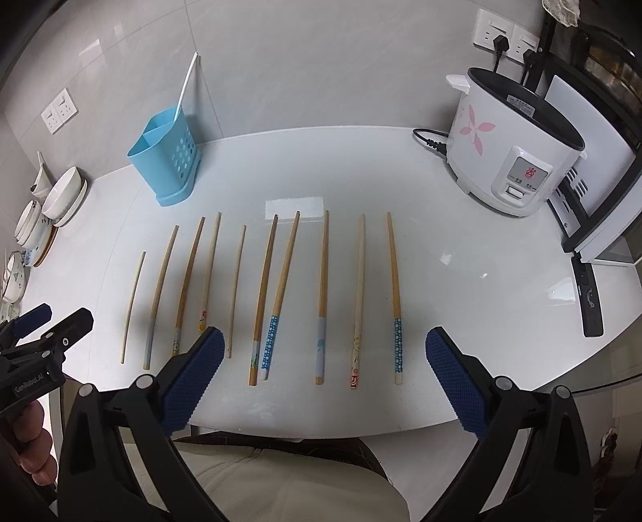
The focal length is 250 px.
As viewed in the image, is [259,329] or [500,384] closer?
[500,384]

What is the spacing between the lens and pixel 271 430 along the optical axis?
0.229 metres

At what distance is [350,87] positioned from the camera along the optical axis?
15.63 inches

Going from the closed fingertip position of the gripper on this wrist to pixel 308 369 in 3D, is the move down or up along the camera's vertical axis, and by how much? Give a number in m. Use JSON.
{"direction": "down", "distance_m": 0.087}

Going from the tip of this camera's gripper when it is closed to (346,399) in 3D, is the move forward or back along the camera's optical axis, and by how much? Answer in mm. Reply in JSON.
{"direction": "forward", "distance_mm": 116}

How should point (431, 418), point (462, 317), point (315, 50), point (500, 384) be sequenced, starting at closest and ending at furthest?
point (500, 384)
point (431, 418)
point (462, 317)
point (315, 50)

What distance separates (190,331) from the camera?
0.936ft

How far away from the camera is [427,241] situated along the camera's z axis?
33.8 centimetres

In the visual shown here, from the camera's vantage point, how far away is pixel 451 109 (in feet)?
1.379

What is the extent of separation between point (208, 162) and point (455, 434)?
134.3 centimetres

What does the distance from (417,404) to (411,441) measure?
880mm

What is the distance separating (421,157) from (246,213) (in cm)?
34.4

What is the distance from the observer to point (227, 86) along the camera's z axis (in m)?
0.370

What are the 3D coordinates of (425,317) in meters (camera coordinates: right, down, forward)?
(0.123, 0.070, 0.287)

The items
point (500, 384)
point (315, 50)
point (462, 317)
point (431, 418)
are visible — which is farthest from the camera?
point (315, 50)

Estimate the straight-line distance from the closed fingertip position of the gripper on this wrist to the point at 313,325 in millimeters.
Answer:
165

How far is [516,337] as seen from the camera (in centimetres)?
26.2

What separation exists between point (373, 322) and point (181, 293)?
0.268 metres

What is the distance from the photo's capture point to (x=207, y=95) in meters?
0.379

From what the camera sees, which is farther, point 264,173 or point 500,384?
point 264,173

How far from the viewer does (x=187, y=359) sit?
0.076m

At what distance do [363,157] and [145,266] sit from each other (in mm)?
436

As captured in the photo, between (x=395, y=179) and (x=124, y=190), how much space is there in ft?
2.026

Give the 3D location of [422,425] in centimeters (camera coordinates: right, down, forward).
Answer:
(11.1, 18.9, 22.4)

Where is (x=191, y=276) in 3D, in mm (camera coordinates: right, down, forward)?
(-198, 22, 324)

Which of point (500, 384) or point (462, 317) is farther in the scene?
point (462, 317)

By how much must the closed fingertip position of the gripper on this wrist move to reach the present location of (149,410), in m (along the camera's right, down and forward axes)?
(-0.053, 0.007, -0.081)
